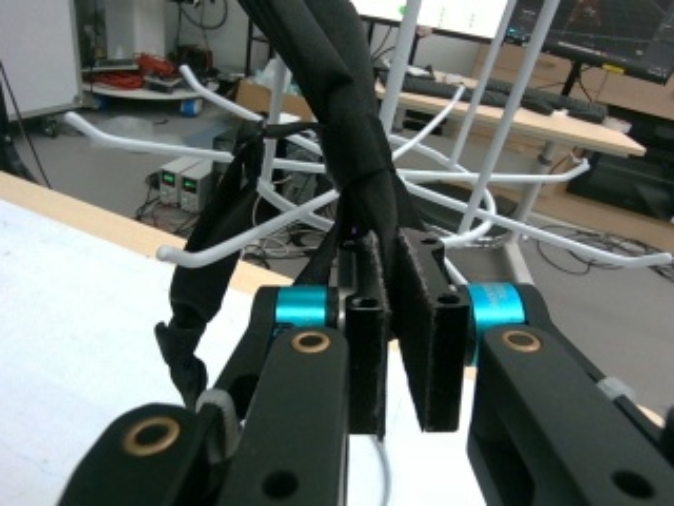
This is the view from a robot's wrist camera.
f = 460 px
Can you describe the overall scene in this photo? A black two-fingered gripper with blue cylindrical parts is in the foreground, with knotted black fabric at its fingertips. Behind it is a white rack with prongs sticking out in several directions, next to a white surface with a wooden edge. The background looks like a lab or workshop, with desks, monitors, cables and electronic equipment on a grey floor.
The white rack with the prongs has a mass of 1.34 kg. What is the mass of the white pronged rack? 1.34 kg
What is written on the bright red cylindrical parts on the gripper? The cylindrical parts on the gripper are bright blue, not red.
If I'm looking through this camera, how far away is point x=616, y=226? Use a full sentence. The photo places point x=616, y=226 at a depth of 2.198 metres.
